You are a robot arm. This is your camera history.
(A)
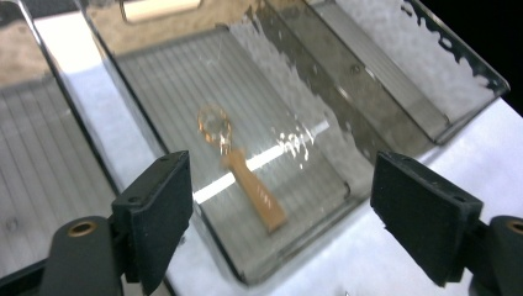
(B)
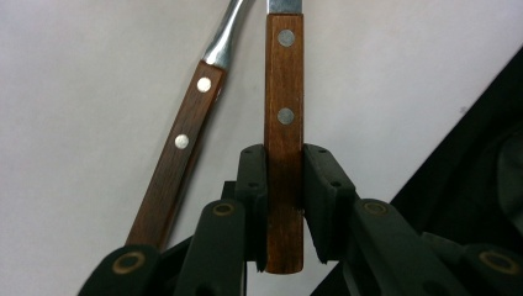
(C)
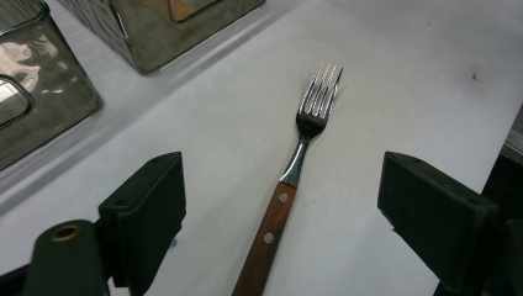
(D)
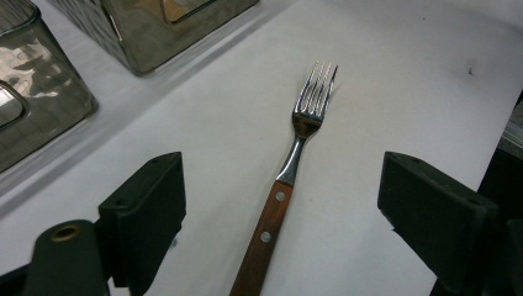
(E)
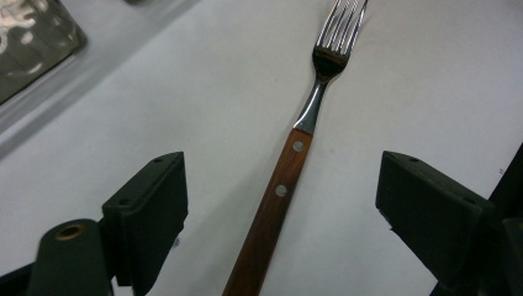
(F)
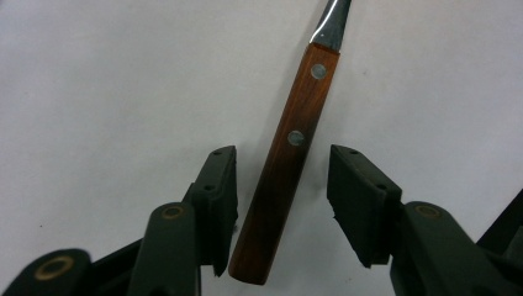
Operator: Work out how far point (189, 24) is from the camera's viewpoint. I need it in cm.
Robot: Approximately 10.8 centimetres.
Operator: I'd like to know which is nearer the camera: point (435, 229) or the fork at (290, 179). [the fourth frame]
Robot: The nearer one is point (435, 229).
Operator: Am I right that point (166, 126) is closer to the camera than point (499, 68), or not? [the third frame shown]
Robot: Yes
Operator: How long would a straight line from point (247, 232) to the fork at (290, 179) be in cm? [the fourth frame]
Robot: I'd say 4.4 centimetres.
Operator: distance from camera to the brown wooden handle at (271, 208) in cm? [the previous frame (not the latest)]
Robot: Its depth is about 14.0 centimetres.
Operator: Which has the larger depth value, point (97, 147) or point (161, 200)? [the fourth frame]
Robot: The farther one is point (97, 147).
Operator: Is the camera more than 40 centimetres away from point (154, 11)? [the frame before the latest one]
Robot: No
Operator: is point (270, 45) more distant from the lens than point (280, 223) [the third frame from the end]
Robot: Yes
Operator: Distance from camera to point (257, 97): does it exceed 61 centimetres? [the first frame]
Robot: No
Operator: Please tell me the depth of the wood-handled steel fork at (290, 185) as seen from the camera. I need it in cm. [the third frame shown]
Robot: 17.5 centimetres.
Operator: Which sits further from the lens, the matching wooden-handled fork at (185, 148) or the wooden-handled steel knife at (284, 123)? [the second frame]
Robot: My answer is the matching wooden-handled fork.
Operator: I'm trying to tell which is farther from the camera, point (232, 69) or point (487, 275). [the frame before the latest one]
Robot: Point (232, 69) is deeper.
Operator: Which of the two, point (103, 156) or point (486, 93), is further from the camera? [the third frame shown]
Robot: I'd go with point (486, 93).
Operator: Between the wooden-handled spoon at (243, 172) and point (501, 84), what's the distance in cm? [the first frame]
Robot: They're about 29.9 centimetres apart.
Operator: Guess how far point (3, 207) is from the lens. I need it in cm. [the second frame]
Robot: Somewhere near 12.2 centimetres.
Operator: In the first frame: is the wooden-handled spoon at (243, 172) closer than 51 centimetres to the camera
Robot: Yes
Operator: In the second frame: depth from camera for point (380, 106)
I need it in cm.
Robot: Somewhere near 13.4 centimetres.
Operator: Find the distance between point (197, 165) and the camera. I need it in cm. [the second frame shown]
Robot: I'd say 12.8 centimetres.
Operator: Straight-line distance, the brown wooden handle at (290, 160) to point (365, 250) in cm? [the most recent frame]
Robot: They're about 4.3 centimetres apart.
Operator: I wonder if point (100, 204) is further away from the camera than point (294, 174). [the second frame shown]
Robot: Yes
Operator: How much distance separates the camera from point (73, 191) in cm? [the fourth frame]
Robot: Estimated at 16.6 centimetres.
